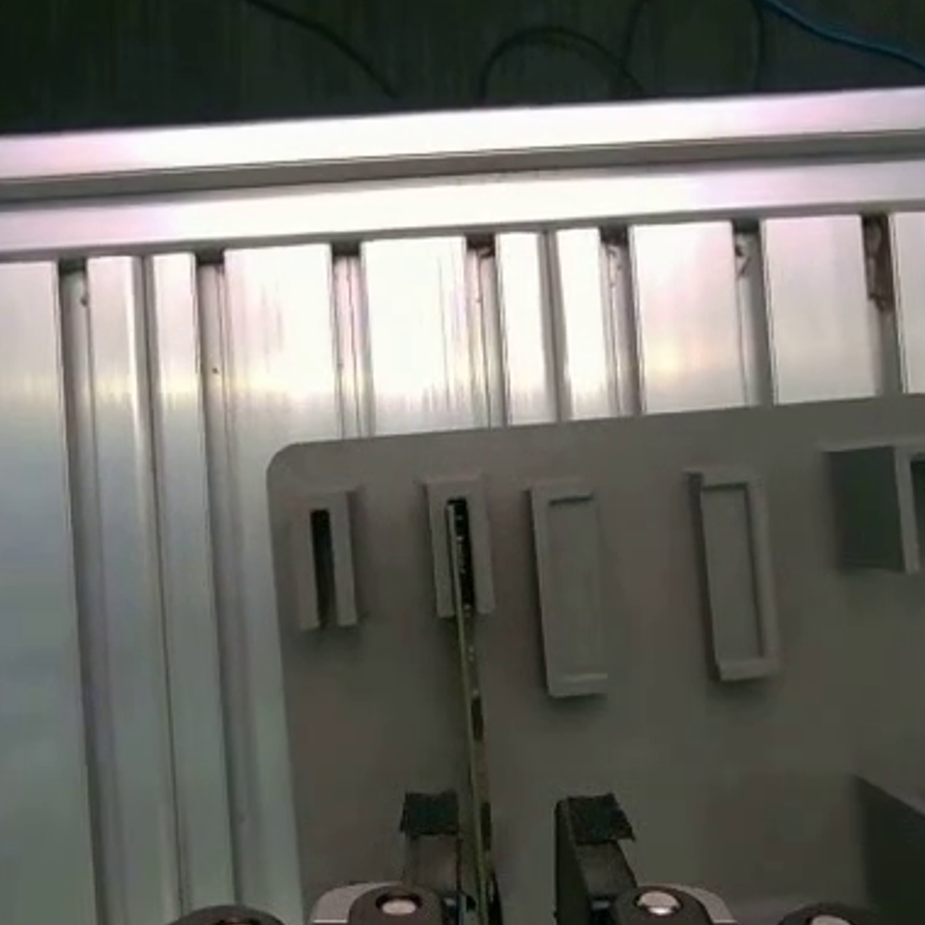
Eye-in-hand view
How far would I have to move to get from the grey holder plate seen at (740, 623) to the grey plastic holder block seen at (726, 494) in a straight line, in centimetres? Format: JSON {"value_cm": 3.6}
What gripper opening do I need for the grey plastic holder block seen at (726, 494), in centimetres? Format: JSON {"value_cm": 1.9}
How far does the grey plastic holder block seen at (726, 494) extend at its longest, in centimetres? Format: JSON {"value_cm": 5.8}
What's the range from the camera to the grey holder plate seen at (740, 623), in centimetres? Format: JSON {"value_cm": 26.7}
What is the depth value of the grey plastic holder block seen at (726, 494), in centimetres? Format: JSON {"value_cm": 26.9}
